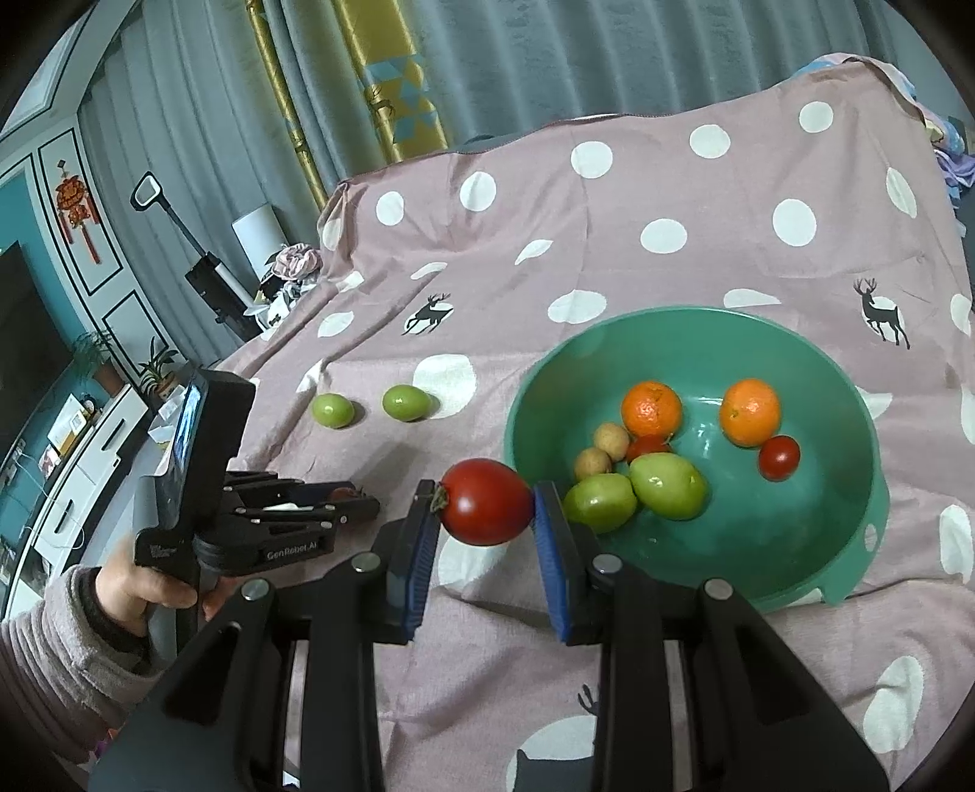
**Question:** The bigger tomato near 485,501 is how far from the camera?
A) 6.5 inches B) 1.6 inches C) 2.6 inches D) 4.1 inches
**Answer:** D) 4.1 inches

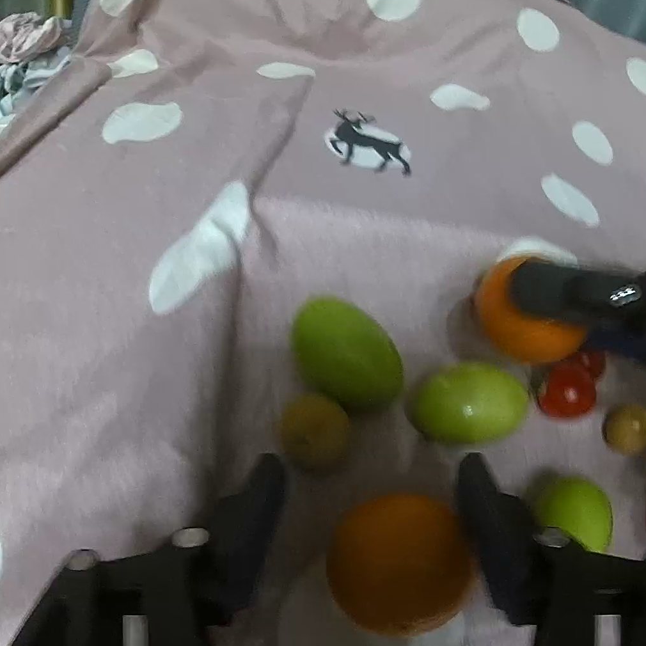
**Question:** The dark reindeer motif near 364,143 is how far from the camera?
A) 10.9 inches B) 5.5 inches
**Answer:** A) 10.9 inches

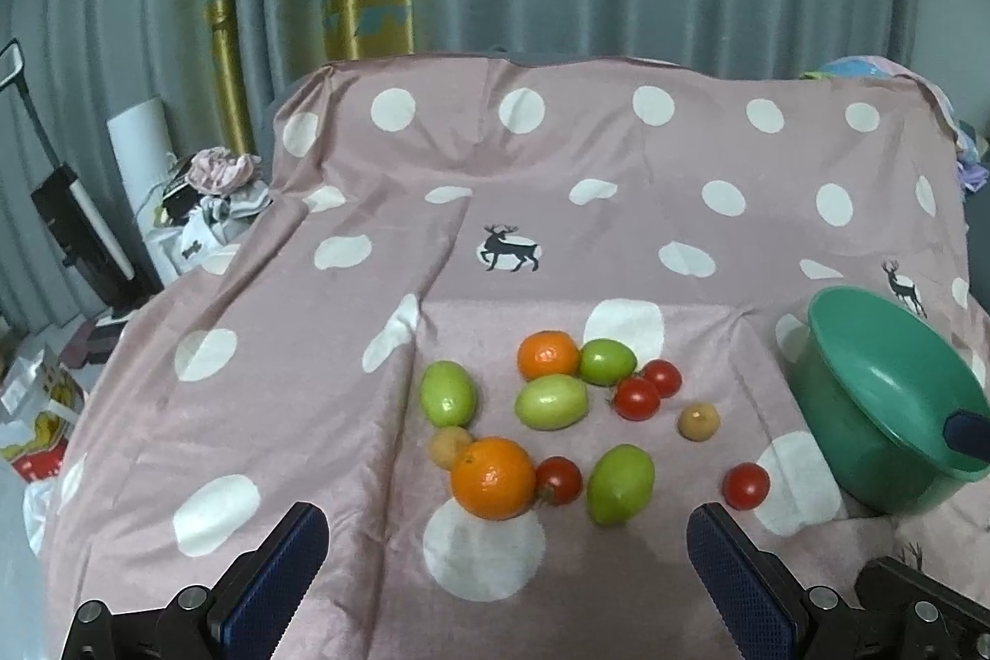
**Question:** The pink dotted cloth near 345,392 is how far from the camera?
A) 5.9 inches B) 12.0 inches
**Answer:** B) 12.0 inches

